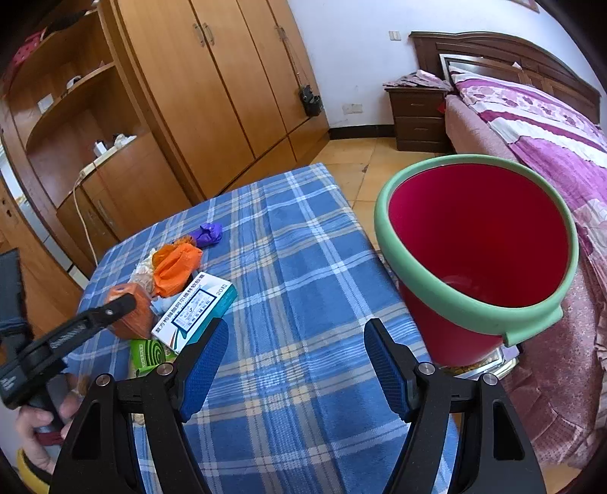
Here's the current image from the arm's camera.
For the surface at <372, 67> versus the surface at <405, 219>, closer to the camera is the surface at <405, 219>.
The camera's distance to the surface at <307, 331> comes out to 185 mm.
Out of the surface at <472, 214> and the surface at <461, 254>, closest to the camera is the surface at <472, 214>.
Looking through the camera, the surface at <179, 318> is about 199 mm away.
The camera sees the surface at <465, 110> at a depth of 821 mm.
